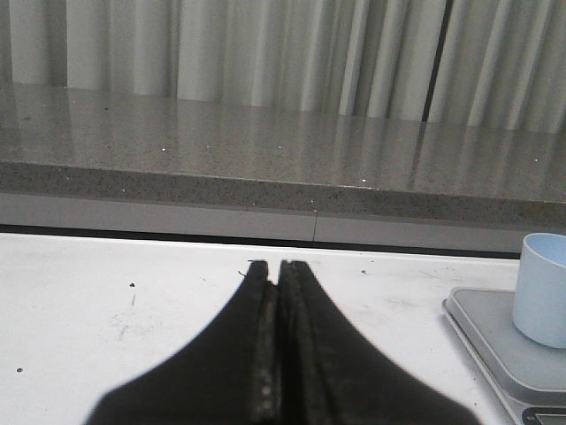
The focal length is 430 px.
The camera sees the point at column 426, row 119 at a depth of 109.8 cm.
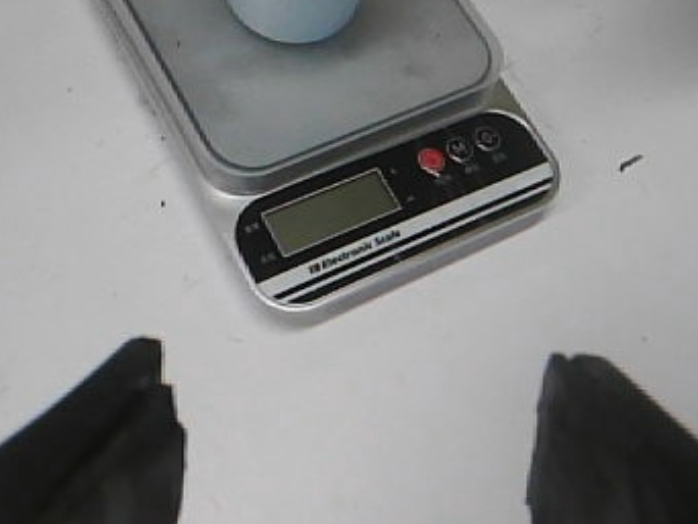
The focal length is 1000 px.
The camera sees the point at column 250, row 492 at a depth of 37.2 cm.
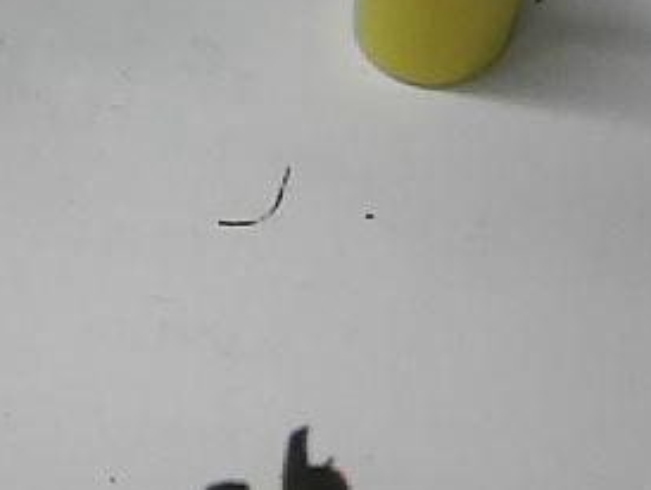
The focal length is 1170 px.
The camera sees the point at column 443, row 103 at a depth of 46.6 cm.
